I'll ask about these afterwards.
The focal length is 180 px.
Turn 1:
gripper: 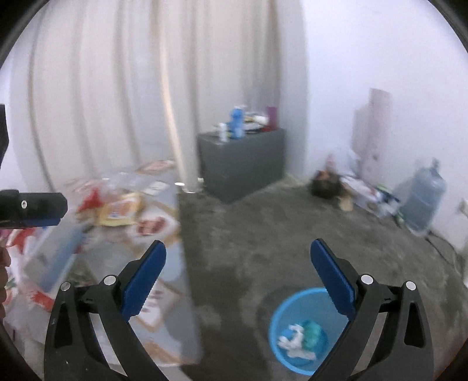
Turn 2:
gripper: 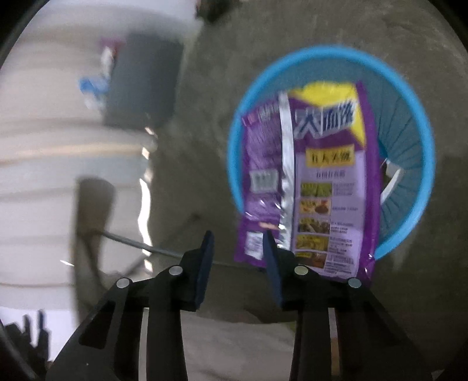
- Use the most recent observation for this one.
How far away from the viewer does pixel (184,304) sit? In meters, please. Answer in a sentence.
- It's roughly 0.055 metres from the lens.
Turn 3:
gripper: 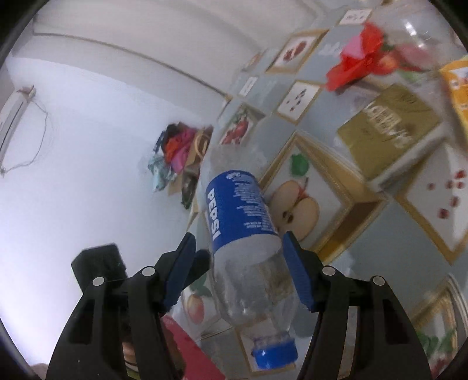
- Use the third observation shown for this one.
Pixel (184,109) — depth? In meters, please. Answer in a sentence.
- Its depth is about 1.027 metres.
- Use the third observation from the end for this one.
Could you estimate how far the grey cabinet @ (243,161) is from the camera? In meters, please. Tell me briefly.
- Somewhere near 1.061 metres.
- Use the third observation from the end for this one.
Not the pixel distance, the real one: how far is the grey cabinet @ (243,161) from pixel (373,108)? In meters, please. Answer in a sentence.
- My estimate is 1.000 metres.
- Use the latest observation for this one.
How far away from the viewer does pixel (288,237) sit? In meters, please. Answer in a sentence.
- Its depth is about 0.105 metres.
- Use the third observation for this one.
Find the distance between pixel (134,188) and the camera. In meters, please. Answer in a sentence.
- It's roughly 1.303 metres from the lens.
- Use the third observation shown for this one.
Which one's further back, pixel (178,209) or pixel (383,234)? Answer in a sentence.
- Pixel (178,209) is the farther one.
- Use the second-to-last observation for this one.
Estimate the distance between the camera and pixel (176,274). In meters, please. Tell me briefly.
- About 0.067 metres.
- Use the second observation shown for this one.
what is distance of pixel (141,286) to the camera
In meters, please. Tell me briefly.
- Roughly 0.062 metres.
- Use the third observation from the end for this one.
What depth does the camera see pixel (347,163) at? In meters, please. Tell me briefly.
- About 1.176 metres from the camera.
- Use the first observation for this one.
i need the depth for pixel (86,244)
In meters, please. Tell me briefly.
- Maybe 0.240 metres.
